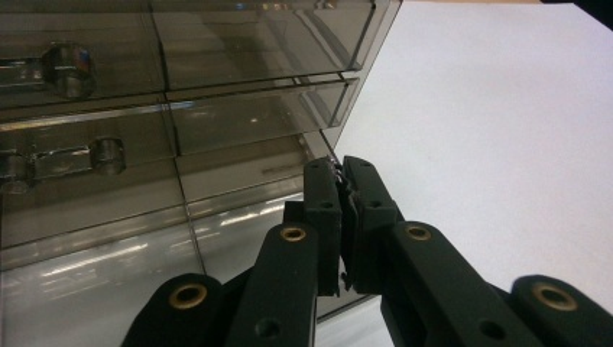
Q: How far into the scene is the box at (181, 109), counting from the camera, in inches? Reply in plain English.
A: I'd estimate 4.3 inches.
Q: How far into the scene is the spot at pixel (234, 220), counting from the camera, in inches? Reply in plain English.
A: I'd estimate 6.3 inches.
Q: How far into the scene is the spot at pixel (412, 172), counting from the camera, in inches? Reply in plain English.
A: I'd estimate 8.2 inches.
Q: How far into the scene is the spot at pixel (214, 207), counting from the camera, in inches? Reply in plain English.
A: I'd estimate 6.4 inches.
